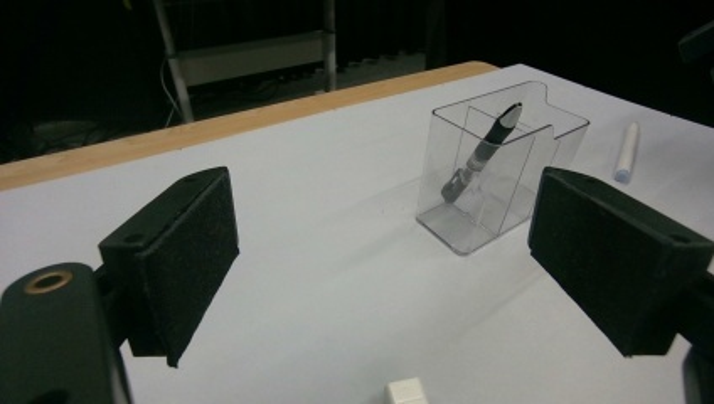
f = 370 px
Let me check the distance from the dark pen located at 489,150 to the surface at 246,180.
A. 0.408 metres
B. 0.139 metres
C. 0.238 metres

C.

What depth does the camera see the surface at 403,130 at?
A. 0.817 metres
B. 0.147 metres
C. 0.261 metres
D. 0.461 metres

D.

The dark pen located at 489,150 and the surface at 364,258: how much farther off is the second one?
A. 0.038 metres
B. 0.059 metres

B.

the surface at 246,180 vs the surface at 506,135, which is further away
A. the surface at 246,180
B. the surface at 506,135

A.

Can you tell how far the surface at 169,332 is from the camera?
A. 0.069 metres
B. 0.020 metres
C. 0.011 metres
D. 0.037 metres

A.

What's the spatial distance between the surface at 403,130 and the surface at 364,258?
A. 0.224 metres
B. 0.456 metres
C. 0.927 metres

A.

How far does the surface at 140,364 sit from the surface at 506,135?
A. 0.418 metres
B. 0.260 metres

B.

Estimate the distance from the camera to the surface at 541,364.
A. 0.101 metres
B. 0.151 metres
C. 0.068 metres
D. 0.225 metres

D.

